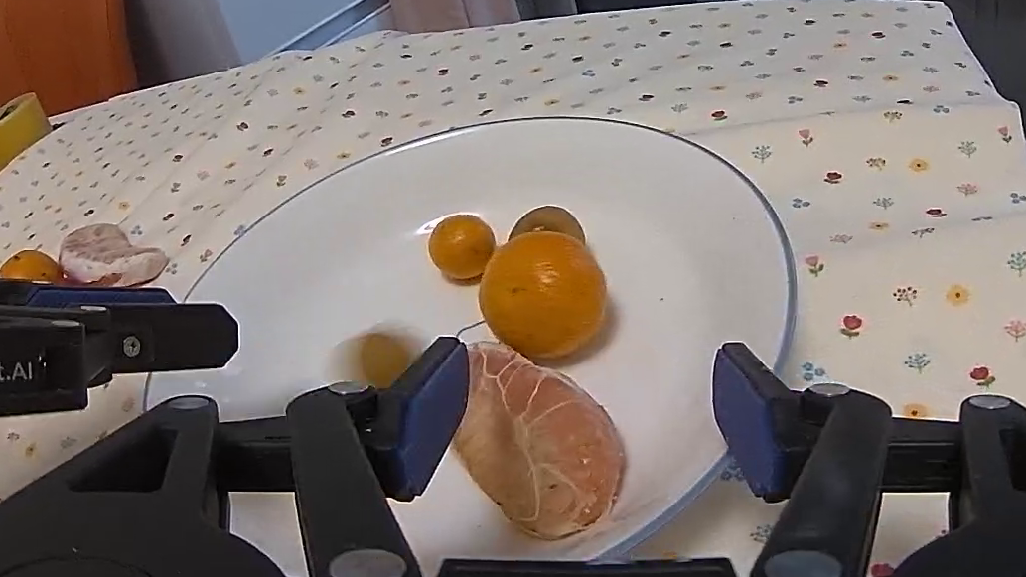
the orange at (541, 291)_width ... 3.7 cm
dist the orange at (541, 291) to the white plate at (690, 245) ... 5.3 cm
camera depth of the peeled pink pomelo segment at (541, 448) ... 14.3 cm
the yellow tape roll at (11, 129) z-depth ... 49.3 cm
